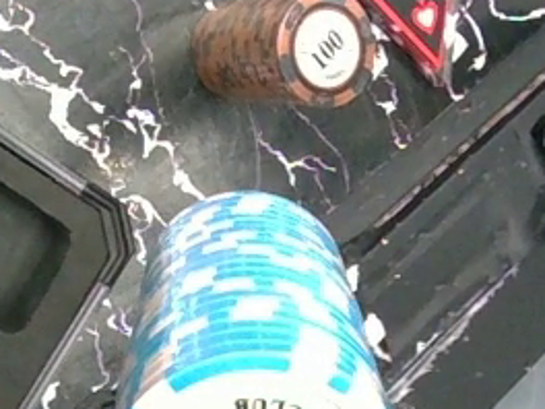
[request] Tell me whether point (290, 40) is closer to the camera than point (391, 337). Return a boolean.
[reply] true
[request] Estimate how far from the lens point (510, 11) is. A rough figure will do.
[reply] Around 444 mm.
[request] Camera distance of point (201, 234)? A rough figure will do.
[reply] Estimated at 153 mm.
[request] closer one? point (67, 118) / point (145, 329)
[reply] Point (145, 329) is nearer.
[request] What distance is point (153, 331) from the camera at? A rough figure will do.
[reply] Roughly 127 mm from the viewpoint.
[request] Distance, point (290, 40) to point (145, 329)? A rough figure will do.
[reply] Estimated: 195 mm.
